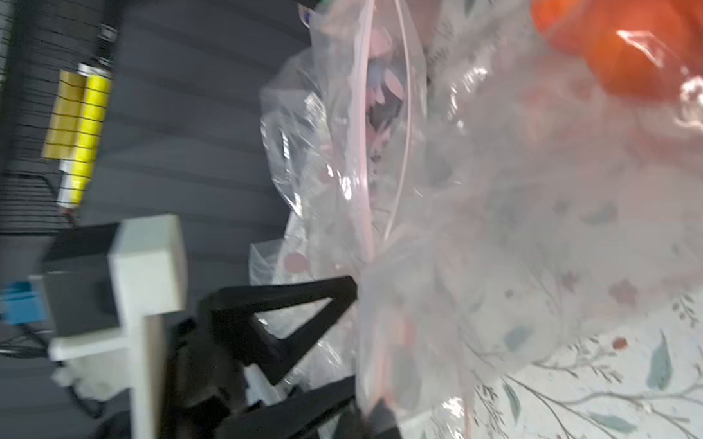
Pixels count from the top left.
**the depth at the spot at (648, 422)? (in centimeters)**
25.3 centimeters.

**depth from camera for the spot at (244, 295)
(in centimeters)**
24.4 centimeters.

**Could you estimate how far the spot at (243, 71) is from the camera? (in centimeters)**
58.3 centimeters.

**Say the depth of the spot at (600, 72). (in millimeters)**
239 millimeters.

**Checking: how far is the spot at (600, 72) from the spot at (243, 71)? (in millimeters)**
463 millimeters.

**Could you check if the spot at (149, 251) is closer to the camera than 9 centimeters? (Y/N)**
N.

